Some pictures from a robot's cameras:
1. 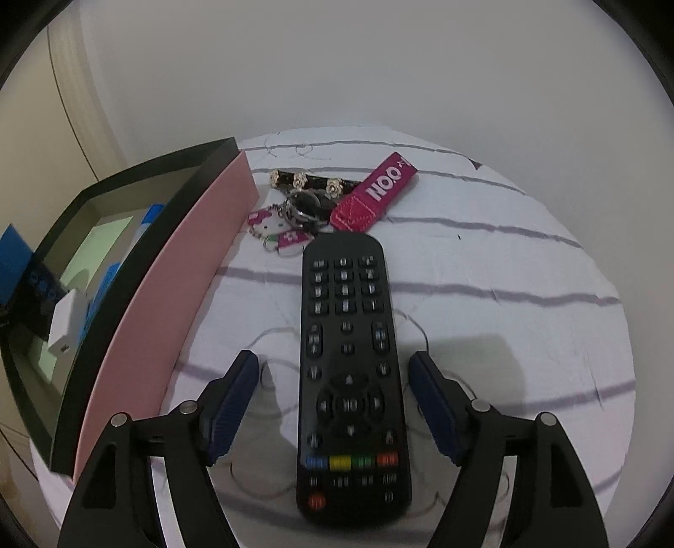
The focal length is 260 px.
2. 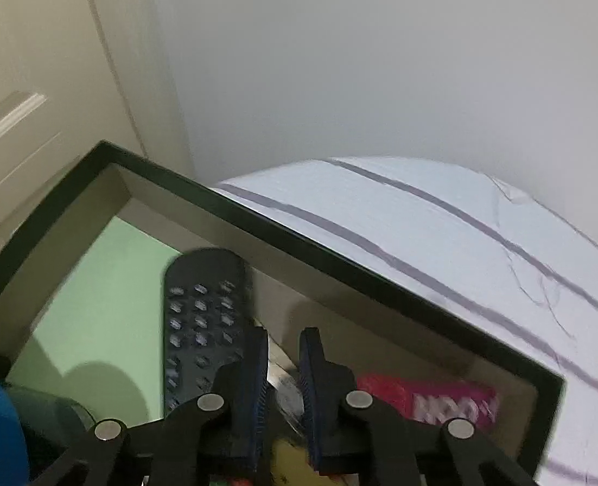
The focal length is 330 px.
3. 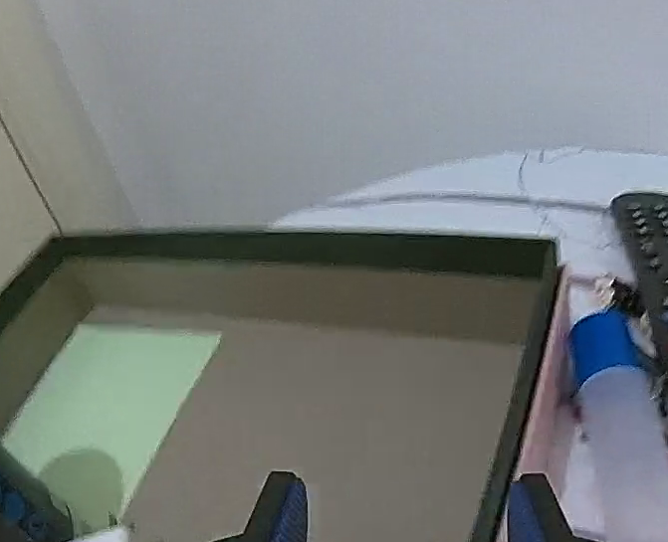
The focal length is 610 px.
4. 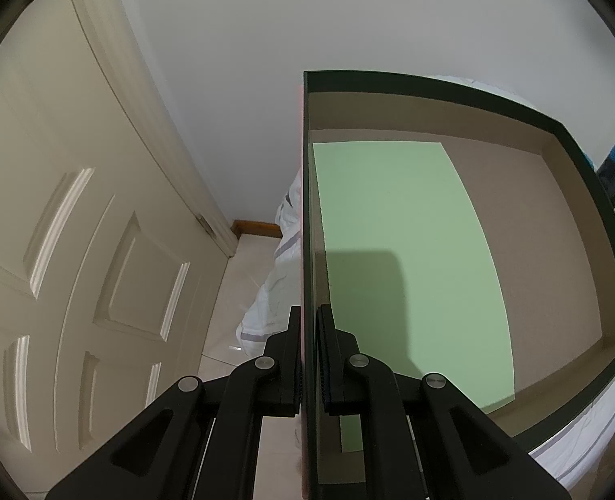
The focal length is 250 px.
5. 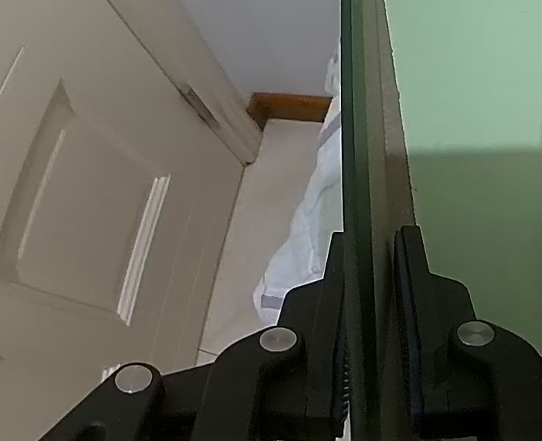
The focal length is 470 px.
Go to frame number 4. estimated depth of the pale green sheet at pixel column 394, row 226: 167 mm
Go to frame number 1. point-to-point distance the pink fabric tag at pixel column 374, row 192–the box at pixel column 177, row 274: 142 mm
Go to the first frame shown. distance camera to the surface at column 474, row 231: 165 mm
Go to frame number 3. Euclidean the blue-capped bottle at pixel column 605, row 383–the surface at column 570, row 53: 248 mm
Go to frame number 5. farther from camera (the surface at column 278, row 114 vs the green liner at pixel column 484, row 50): the surface at column 278, row 114
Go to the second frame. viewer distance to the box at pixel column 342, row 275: 153 mm
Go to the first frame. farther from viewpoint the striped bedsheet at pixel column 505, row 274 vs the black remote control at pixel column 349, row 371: the striped bedsheet
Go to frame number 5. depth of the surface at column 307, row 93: 1103 mm
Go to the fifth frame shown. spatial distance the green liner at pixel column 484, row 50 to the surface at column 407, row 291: 119 mm
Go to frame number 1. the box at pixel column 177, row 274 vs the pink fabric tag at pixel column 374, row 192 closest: the box
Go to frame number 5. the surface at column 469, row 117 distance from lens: 156 mm
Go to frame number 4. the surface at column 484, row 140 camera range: 200 mm
